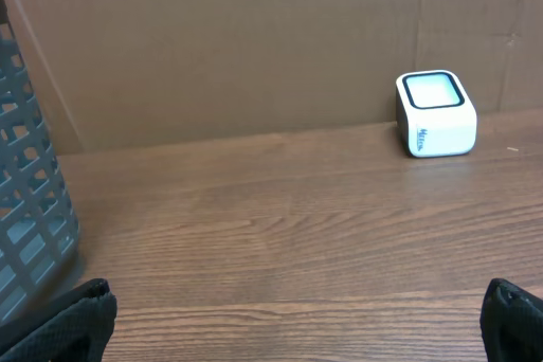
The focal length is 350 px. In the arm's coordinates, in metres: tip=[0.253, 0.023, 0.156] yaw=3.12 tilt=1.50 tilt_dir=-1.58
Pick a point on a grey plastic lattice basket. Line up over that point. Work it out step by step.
Grey plastic lattice basket: at (10, 219)
Going straight down, the gripper lands: below the image
Error right in the image ≈ -0.225 m
Error up in the image ≈ 0.150 m
Image right, in the arm's axes = (cos(yaw), sin(yaw)) = (cos(3.12), sin(3.12)) = (-1.000, 0.022)
Image up, in the arm's axes = (-sin(yaw), cos(yaw)) = (-0.022, -1.000)
Move = error right × image right + error up × image up = -0.225 × (-1.000, 0.022) + 0.150 × (-0.022, -1.000) = (0.222, -0.155) m
Goal = tip + move = (0.253, 0.023) + (0.222, -0.155) = (0.475, -0.132) m
Length of the move = √(0.222² + (-0.155)²) = 0.271 m
Lined up to begin with (within 0.02 m)? 0.271 ≥ 0.02, so no
